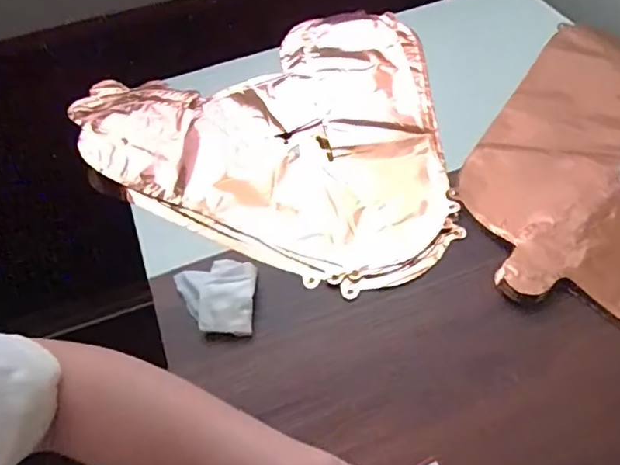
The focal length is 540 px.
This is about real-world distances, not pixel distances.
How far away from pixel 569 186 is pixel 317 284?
9.92 inches

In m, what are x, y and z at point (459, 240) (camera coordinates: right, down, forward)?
(0.133, 0.007, 0.481)

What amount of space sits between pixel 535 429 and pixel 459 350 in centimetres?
7.3

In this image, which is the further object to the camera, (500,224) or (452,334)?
(500,224)

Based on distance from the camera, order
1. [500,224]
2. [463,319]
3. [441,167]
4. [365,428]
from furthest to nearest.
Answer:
[441,167], [500,224], [463,319], [365,428]

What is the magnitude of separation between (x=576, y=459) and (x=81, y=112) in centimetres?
57.0

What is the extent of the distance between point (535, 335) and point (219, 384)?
0.798 ft

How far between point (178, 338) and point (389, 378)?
0.169m

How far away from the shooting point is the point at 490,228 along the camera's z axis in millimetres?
479

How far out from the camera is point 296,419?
1.293ft

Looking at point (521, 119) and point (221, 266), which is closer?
point (221, 266)

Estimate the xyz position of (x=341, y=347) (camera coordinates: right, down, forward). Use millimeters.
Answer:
(25, 89, 426)

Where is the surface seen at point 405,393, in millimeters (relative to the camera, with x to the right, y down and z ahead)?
(70, 118, 402)

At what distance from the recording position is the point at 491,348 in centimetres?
41.7

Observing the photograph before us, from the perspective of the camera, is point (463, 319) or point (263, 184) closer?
point (463, 319)

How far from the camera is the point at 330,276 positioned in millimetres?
464

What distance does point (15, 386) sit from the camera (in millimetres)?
308

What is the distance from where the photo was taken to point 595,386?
0.393 metres

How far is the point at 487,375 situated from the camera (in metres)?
0.406

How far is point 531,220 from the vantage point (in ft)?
1.557

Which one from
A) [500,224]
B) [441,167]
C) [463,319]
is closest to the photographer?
[463,319]

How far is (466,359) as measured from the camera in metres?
0.415

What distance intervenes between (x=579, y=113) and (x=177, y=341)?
1.531 ft
